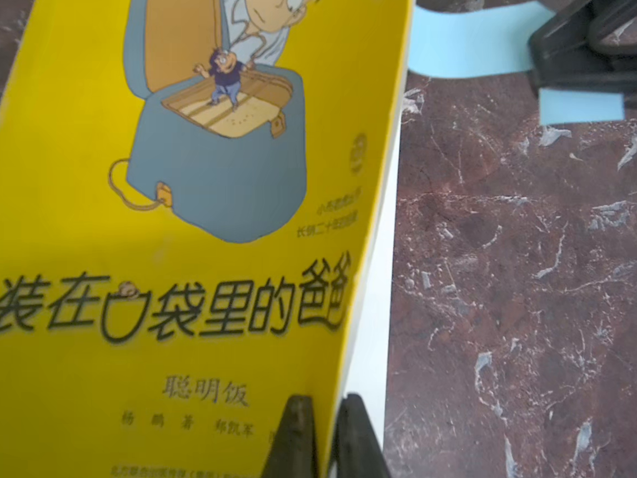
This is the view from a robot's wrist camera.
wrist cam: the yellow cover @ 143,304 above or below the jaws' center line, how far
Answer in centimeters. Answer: Up: 0.9 cm
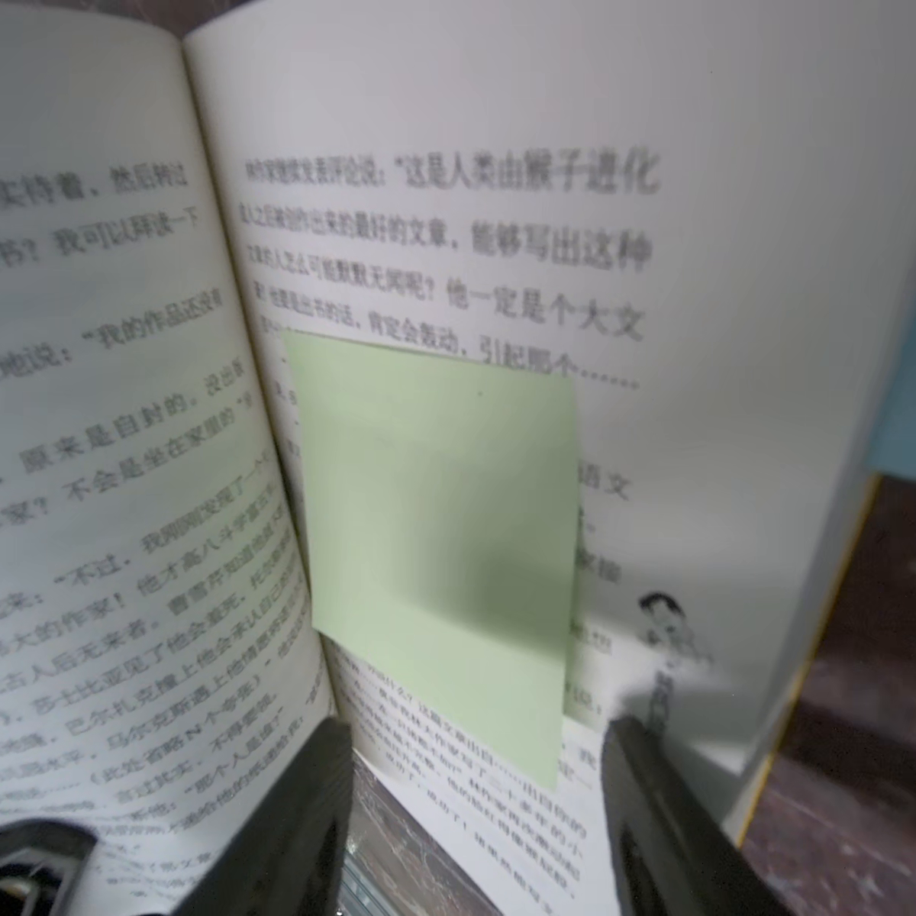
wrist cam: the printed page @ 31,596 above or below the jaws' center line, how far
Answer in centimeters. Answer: Up: 1.9 cm
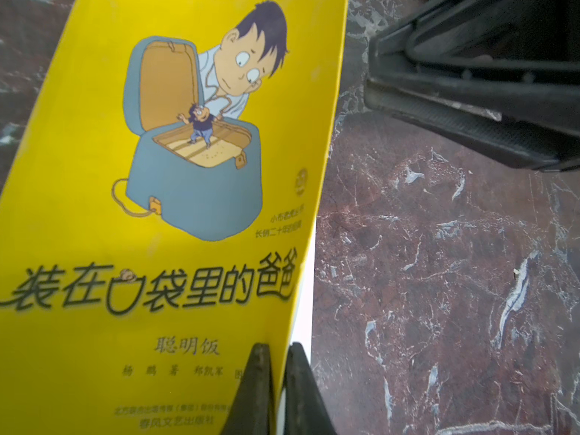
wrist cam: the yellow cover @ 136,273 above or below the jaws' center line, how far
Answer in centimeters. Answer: Up: 1.6 cm
